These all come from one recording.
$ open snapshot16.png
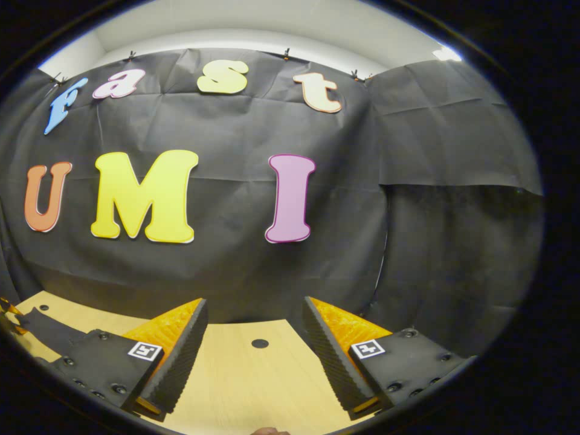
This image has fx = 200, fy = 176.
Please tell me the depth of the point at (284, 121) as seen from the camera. Approximately 63.8 cm.
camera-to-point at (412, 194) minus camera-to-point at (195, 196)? About 19.7 cm further away.
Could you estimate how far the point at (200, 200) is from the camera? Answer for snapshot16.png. The depth is 51.1 cm.
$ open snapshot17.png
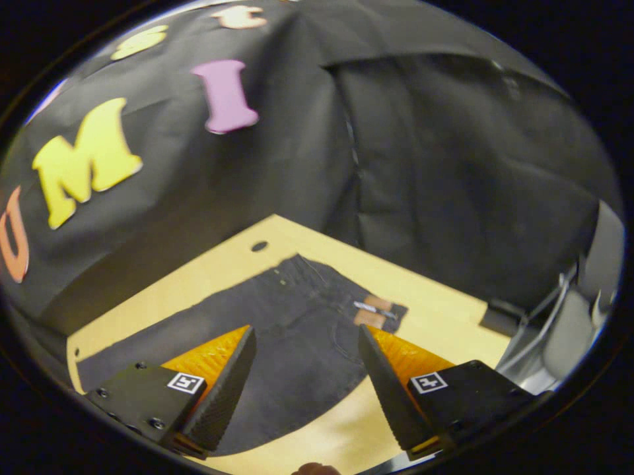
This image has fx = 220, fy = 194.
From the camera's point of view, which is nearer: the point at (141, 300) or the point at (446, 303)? Going with the point at (446, 303).
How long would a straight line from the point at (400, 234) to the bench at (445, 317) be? Roughly 67.1 cm in a straight line.
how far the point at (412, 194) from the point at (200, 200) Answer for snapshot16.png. Roughly 81.6 cm.
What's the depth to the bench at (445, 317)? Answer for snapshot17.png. The depth is 28.4 cm.
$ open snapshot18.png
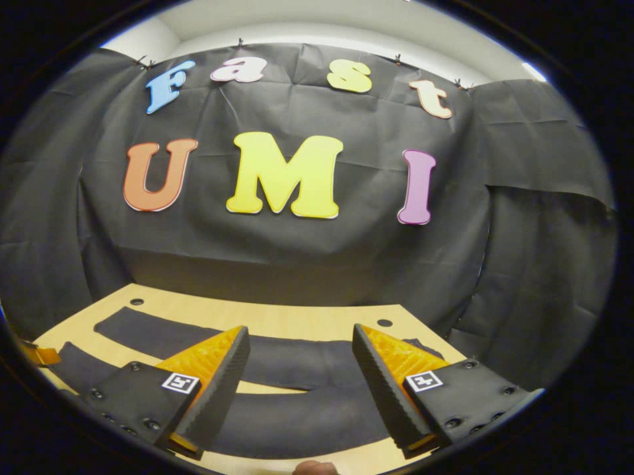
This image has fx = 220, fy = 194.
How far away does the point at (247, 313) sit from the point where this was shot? 63.1 cm or so.
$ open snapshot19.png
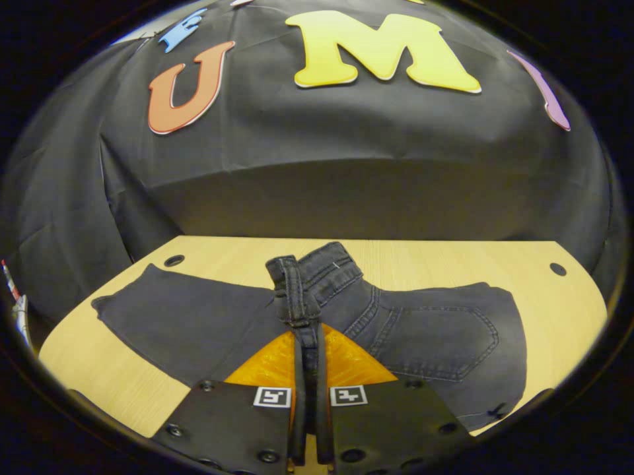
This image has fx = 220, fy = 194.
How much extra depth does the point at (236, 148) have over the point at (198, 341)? 19.5 cm farther.
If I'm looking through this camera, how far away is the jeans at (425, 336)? It's 17.4 cm away.
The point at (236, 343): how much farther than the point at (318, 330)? The point at (236, 343) is 7.2 cm farther back.
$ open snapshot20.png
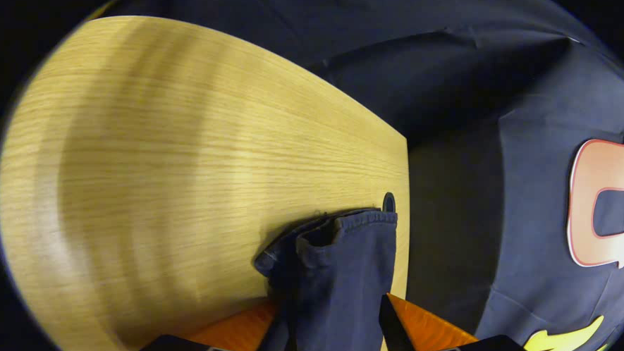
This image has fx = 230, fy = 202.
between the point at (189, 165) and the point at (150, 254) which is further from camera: Probably the point at (189, 165).
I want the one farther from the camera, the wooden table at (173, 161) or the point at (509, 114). Probably the point at (509, 114).
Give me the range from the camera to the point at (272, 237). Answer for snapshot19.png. Roughly 51.1 cm from the viewpoint.
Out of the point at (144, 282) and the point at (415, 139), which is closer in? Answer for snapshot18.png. The closer one is the point at (144, 282).
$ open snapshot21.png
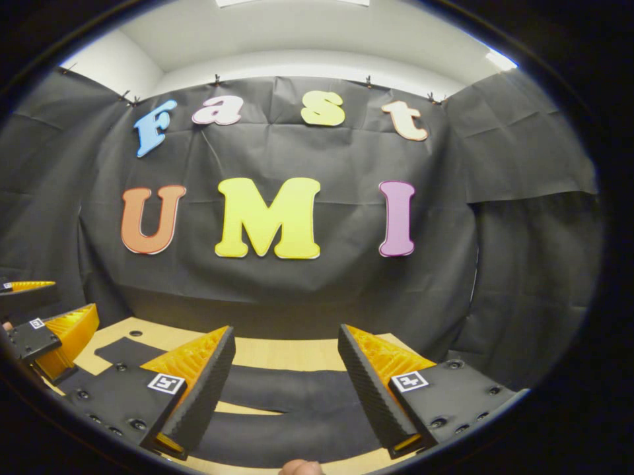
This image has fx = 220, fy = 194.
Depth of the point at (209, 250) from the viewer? It's 65.3 cm away.
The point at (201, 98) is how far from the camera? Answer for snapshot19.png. Maybe 33.4 cm.
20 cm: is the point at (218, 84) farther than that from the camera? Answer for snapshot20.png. No
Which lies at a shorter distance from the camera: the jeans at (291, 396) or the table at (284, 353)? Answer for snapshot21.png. The jeans, I think.
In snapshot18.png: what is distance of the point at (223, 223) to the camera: Depth: 62.1 cm.
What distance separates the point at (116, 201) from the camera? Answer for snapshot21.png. Roughly 55.7 cm from the viewpoint.
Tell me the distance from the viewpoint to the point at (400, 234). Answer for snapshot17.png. Approximately 91.2 cm.
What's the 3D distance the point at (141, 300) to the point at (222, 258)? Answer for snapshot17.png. I get 32.1 cm.
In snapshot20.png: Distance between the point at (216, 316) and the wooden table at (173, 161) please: That's roughly 8.9 cm.
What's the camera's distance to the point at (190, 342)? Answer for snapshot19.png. The point at (190, 342) sits about 18.8 cm away.
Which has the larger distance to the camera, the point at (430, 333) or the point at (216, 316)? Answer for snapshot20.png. It would be the point at (216, 316).
